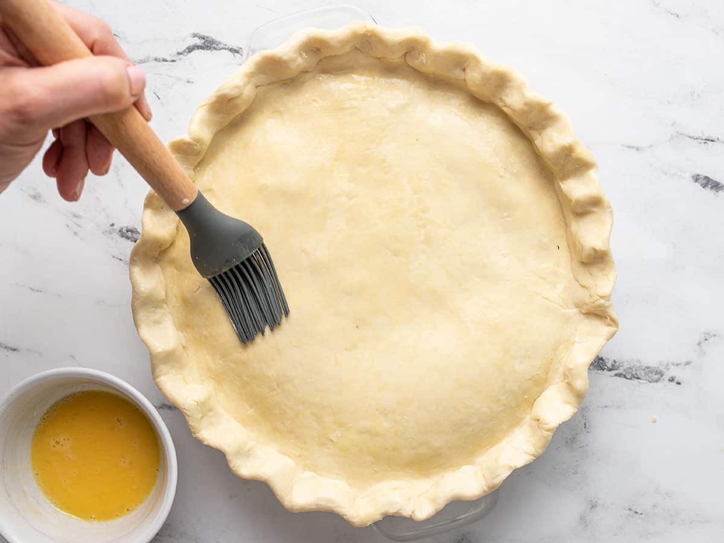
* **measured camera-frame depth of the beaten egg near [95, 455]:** 54.7 centimetres
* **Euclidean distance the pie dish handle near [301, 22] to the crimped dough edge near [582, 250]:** 20.1 centimetres
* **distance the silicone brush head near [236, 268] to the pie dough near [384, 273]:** 7.5 centimetres
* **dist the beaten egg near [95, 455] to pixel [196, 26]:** 24.3 centimetres
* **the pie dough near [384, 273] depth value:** 52.3 centimetres
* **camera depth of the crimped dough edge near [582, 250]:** 52.1 centimetres
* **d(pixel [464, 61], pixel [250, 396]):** 20.2 centimetres
